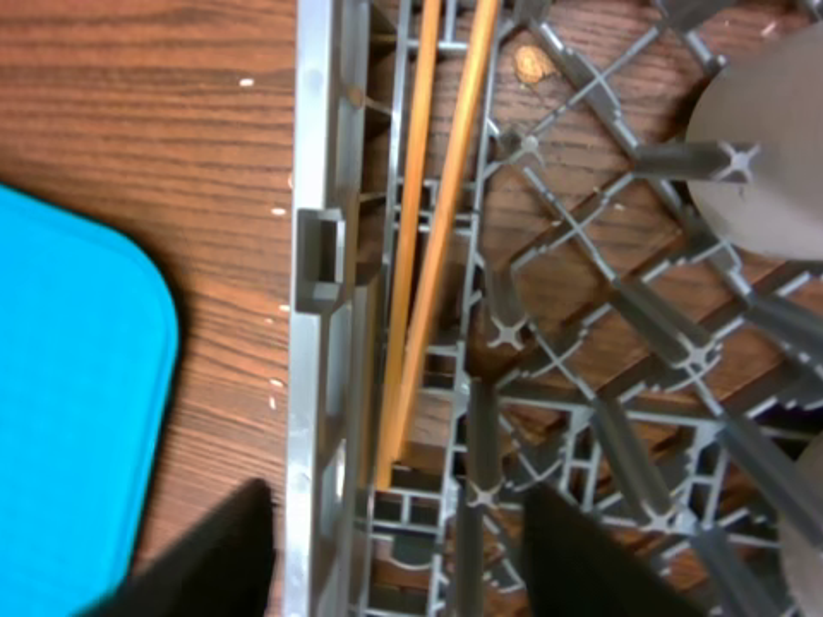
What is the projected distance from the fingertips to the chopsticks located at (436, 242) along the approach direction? about 14.5 centimetres
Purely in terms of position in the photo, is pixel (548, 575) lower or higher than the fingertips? lower
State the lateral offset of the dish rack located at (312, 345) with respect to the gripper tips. left 2.4 centimetres
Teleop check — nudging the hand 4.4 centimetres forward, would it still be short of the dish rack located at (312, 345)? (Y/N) Y
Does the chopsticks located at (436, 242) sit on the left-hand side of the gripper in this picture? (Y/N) N
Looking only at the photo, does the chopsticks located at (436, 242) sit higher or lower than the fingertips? higher
